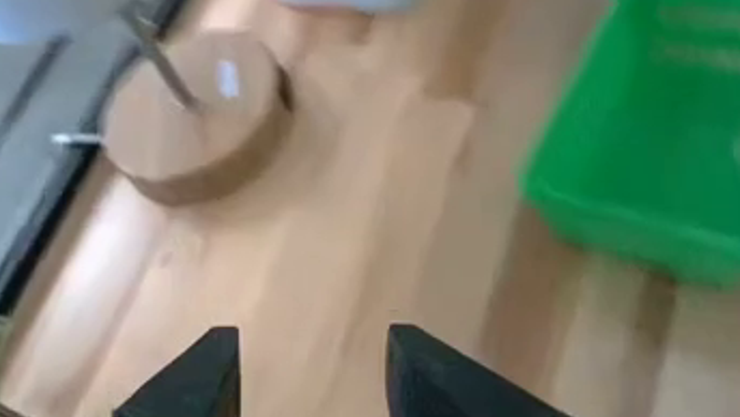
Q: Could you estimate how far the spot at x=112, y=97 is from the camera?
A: 524 millimetres
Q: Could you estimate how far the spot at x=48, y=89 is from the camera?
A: 2159 millimetres
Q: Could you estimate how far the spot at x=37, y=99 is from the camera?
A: 2145 millimetres
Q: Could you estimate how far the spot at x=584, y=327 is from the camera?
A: 381 millimetres
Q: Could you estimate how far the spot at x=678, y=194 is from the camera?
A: 408 millimetres
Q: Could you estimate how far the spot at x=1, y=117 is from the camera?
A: 2147 millimetres
